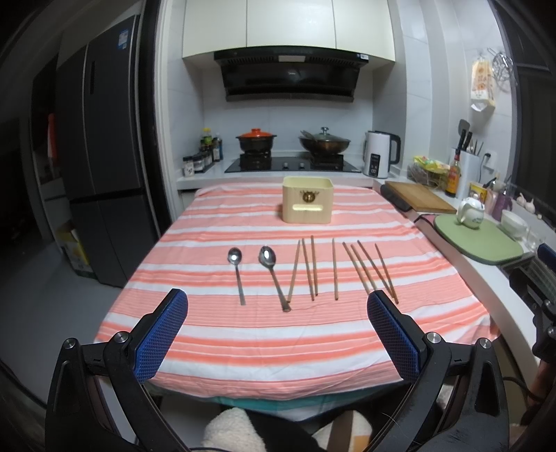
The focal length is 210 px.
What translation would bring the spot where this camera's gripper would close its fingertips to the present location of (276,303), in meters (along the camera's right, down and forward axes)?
(0.002, 0.110, 0.276)

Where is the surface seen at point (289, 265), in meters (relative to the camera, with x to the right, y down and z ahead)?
(0.033, 0.085, 0.515)

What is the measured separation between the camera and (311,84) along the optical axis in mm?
1143

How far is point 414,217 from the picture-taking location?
0.658 m

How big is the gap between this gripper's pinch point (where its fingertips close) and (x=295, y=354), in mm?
237

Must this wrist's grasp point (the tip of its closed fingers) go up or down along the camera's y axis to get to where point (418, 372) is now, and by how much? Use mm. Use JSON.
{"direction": "down", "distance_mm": 17}

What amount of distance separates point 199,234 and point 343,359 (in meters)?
0.536

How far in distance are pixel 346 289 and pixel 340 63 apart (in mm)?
1293

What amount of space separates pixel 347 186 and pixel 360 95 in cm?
86.7

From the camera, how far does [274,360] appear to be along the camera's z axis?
0.956ft

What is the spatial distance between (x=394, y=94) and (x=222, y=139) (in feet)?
4.065

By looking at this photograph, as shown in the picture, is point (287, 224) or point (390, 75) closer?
point (287, 224)

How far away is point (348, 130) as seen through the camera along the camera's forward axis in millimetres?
1423

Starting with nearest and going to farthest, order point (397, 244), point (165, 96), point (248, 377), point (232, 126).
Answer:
point (248, 377) → point (397, 244) → point (165, 96) → point (232, 126)

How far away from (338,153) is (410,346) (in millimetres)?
1301

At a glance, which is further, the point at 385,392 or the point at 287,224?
the point at 287,224

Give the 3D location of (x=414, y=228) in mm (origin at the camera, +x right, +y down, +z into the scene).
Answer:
(482, -4, 634)

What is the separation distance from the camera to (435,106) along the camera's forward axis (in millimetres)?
819

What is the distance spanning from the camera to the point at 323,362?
0.282 m

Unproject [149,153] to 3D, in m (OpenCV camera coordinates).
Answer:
(-0.619, -0.377, 0.875)

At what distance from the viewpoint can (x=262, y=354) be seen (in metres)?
0.302

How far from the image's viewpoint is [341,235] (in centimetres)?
63.3

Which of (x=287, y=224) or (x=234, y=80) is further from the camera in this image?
(x=234, y=80)

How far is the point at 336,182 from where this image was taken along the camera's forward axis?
3.353 ft

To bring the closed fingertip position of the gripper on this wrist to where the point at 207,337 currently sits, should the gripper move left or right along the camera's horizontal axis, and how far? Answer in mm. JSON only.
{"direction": "left", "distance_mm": 118}

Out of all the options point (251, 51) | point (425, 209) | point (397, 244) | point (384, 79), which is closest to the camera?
point (397, 244)

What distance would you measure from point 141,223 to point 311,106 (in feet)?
4.468
